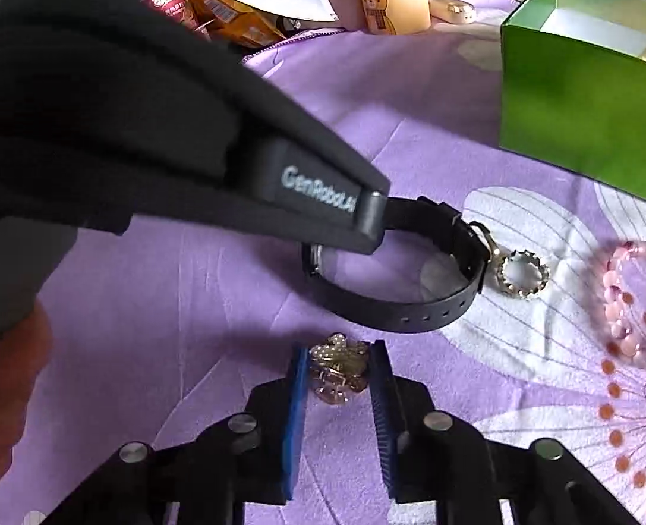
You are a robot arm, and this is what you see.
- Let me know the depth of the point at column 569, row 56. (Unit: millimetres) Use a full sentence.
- The estimated depth of the point at column 569, row 56 from the camera is 113 millimetres.
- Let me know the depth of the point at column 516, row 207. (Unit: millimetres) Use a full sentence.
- The estimated depth of the point at column 516, row 207 from the camera is 153 millimetres.
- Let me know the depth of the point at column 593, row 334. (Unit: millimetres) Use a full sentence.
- The estimated depth of the point at column 593, row 334 from the camera is 109 millimetres.
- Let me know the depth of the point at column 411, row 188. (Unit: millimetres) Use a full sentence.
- The estimated depth of the point at column 411, row 188 from the camera is 177 millimetres.
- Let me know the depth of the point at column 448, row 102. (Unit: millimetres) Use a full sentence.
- The estimated depth of the point at column 448, row 102 from the camera is 218 millimetres.
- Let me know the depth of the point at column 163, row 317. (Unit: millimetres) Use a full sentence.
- The estimated depth of the point at column 163, row 317 from the camera is 167 millimetres.
